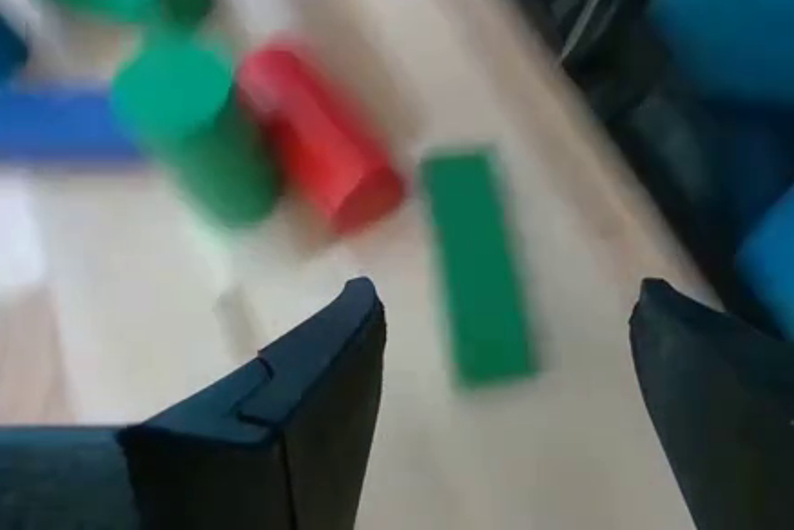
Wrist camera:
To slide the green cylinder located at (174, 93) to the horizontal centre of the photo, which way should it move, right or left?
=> right
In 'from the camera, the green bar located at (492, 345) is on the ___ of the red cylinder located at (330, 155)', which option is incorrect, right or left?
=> left
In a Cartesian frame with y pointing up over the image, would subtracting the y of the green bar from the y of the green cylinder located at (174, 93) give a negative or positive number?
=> positive
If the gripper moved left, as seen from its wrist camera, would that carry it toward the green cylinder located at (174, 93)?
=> yes
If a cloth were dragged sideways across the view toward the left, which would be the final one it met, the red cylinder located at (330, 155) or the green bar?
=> the red cylinder
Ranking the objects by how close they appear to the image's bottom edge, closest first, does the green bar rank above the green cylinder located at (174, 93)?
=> yes
